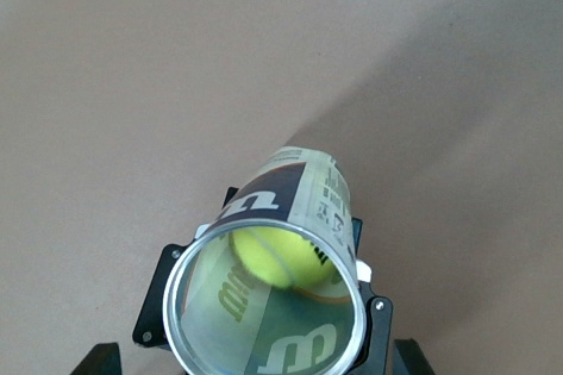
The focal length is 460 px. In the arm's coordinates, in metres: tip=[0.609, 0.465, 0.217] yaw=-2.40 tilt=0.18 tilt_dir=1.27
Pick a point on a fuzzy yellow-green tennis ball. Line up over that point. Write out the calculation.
Fuzzy yellow-green tennis ball: pixel (274, 254)
Spot straight below the gripper: (287, 270)
Error right in the picture ≈ -0.007 m
Error up in the picture ≈ 0.009 m
Picture right, in the arm's axes = (cos(yaw), sin(yaw)) = (cos(-2.40), sin(-2.40)) = (-0.737, -0.675)
Picture up, in the arm's axes = (-sin(yaw), cos(yaw)) = (0.675, -0.737)
Move = error right · picture right + error up · picture up = -0.007 · (-0.737, -0.675) + 0.009 · (0.675, -0.737) = (0.011, -0.002) m
New position = tip + move = (0.609, 0.465) + (0.011, -0.002) = (0.620, 0.463) m
Length of the move = √(0.011² + (-0.002)²) = 0.011 m
Lined up to begin with (within 0.02 m)? 0.011 < 0.02, so yes
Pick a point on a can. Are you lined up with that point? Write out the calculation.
Can: pixel (260, 343)
Spot straight below the gripper: (287, 270)
Error right in the picture ≈ -0.009 m
Error up in the picture ≈ -0.023 m
Picture right, in the arm's axes = (cos(yaw), sin(yaw)) = (cos(-2.40), sin(-2.40)) = (-0.737, -0.675)
Picture up, in the arm's axes = (-sin(yaw), cos(yaw)) = (0.675, -0.737)
Move = error right · picture right + error up · picture up = -0.009 · (-0.737, -0.675) + (-0.023) · (0.675, -0.737) = (-0.009, 0.023) m
New position = tip + move = (0.609, 0.465) + (-0.009, 0.023) = (0.600, 0.488) m
Length of the move = √((-0.009)² + 0.023²) = 0.025 m
Lined up (within 0.02 m)? 0.025 ≥ 0.02, so no
